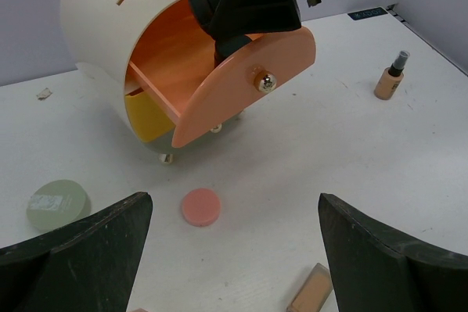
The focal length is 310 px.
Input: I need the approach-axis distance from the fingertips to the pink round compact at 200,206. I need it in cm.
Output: 15.3
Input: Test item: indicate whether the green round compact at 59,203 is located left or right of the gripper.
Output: left
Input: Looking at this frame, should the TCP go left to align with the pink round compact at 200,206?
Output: Yep
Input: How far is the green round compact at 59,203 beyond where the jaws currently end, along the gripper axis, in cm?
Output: 14.0
